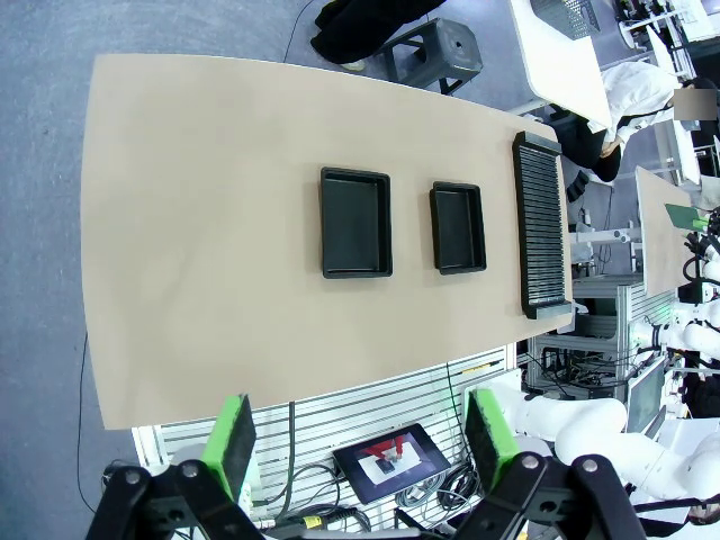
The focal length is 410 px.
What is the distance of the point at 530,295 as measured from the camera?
0.962 meters

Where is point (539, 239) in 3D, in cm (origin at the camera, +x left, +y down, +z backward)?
(-46.7, -9.5, -98.6)

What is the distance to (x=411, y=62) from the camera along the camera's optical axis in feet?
6.132

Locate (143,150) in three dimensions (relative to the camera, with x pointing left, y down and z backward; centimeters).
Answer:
(33.3, -19.2, -53.8)

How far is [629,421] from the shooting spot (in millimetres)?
1636

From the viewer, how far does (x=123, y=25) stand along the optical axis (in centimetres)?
118.8

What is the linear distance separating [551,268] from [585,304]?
5.395 ft

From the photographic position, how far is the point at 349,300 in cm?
72.4

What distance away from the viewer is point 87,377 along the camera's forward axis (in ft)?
3.904

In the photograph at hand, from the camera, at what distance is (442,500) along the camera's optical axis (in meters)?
1.021

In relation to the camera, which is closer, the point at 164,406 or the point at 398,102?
the point at 164,406

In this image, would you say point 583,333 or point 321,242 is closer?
point 321,242

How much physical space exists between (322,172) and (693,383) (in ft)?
11.041

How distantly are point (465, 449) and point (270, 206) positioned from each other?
2.784 ft

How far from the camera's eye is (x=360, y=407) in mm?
892

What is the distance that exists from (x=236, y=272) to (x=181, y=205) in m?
0.138

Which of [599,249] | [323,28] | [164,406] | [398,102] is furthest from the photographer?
[599,249]

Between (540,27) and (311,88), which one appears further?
(540,27)

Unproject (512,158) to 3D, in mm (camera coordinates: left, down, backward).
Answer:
(-393, -304, -970)

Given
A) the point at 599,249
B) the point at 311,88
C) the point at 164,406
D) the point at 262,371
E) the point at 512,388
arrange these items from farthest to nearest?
1. the point at 599,249
2. the point at 512,388
3. the point at 311,88
4. the point at 262,371
5. the point at 164,406

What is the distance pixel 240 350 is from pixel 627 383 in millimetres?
1881

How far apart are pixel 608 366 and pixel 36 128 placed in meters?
3.128

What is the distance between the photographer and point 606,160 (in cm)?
221.9
